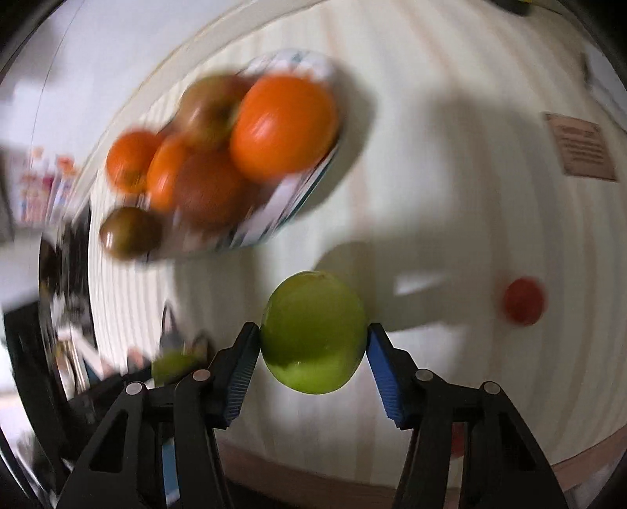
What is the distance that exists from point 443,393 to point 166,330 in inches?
10.37

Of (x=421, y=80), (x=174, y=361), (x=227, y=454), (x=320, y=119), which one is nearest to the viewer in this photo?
(x=320, y=119)

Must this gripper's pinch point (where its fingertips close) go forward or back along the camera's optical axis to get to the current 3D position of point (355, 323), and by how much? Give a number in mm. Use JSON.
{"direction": "back", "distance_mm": 27}

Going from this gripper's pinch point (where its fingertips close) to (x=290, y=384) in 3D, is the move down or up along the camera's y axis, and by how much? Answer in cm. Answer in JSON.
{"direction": "down", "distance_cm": 1.9}

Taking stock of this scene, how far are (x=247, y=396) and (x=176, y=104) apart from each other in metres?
0.36

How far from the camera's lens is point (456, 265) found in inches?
4.57

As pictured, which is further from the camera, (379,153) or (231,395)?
(379,153)

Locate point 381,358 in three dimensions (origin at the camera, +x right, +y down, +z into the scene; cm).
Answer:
(2.7, 3.6, 8.8)

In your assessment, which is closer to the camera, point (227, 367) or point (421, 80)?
point (227, 367)

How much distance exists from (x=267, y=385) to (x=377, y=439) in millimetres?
92

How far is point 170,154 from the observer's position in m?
0.14

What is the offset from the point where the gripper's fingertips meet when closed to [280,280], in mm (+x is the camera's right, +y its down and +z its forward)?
(-22, -27, 33)

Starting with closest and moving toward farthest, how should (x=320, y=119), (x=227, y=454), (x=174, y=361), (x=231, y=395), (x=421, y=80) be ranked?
(x=231, y=395)
(x=320, y=119)
(x=421, y=80)
(x=174, y=361)
(x=227, y=454)

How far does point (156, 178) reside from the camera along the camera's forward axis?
144 millimetres

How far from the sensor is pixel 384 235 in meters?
0.13

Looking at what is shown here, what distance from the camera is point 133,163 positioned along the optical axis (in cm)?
15.3

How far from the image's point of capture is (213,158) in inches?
4.80

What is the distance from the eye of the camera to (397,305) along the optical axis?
0.13m

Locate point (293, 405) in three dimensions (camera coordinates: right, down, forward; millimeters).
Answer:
(-14, 103, 159)

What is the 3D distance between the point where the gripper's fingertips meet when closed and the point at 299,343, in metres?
0.03

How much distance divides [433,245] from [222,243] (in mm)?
130

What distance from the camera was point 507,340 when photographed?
10.1 cm

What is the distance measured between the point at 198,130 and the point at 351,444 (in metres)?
0.24

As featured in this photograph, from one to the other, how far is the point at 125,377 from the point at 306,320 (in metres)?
0.18

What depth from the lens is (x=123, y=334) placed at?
29.4 centimetres

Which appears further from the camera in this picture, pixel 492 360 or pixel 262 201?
pixel 262 201

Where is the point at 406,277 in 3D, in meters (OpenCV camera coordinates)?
(0.053, 0.006, 0.128)
